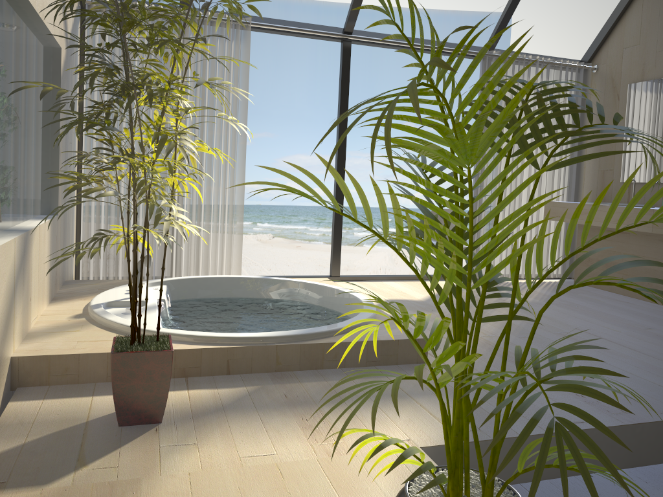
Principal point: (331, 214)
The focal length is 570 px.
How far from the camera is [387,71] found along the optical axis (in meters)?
15.3

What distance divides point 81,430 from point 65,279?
81.3 inches

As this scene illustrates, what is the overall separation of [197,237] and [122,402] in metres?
2.63

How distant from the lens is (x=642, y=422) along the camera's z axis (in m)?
2.21

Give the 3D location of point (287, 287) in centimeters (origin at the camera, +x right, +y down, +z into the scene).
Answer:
(-31, 52, 402)

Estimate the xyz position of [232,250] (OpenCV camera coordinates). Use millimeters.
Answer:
(-791, 288, 4591)

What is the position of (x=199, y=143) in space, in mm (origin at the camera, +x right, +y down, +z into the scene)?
(-491, -260, 2127)

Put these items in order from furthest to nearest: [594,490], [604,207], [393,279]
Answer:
[393,279] → [604,207] → [594,490]

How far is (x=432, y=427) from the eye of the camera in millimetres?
2071

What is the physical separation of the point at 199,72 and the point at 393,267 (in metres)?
11.9

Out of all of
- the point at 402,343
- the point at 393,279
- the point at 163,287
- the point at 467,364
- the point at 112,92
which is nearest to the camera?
the point at 467,364

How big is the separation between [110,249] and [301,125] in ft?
36.9

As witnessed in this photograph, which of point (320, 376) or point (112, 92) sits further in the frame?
point (320, 376)

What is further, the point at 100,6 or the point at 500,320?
the point at 100,6

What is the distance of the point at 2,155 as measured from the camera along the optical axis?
221 cm

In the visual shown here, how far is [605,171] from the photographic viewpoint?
17.6 ft

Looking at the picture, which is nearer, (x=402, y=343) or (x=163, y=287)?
(x=402, y=343)

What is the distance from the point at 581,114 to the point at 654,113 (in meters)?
0.76

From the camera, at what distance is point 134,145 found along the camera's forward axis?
4.31m

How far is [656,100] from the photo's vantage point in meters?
4.81

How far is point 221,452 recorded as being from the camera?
1.81 m

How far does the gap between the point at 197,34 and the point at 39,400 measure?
1.49 metres

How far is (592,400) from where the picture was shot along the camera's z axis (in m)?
2.41
